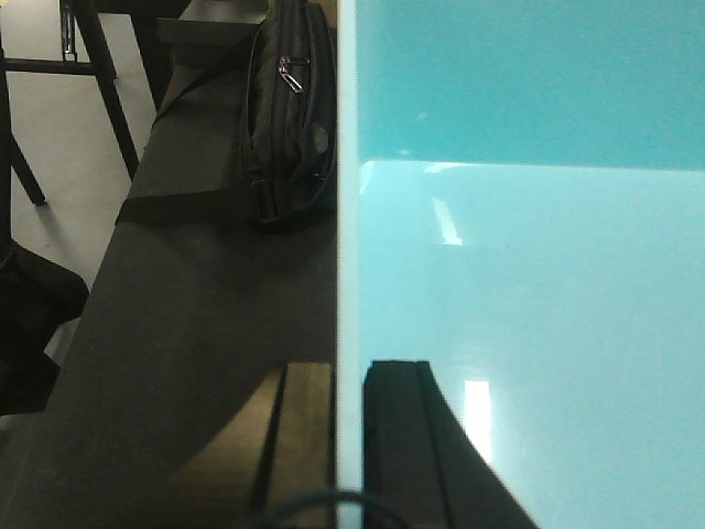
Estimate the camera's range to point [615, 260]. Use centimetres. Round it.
Around 21 cm.
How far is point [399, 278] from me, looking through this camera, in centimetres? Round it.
About 21 cm.
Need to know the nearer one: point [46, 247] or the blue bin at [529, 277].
The blue bin at [529, 277], by the look of it.
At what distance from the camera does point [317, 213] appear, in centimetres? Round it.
59 cm, roughly.
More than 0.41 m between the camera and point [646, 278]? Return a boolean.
false
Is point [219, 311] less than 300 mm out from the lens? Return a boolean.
false
